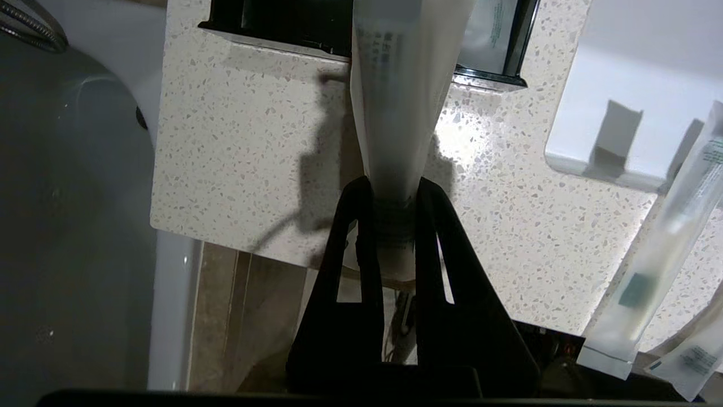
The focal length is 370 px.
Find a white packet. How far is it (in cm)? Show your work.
Location: (608, 351)
Edges: (650, 233), (688, 253)
Apparent size = √((688 − 650)² + (253 − 233)²) = 43 px
True size ≈ 3.5 cm
Depth = focal length × true size / apparent size = 370 × 3.5 / 43 = 30.1 cm
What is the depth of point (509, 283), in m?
0.300
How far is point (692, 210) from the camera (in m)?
0.285
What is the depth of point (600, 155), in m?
0.295
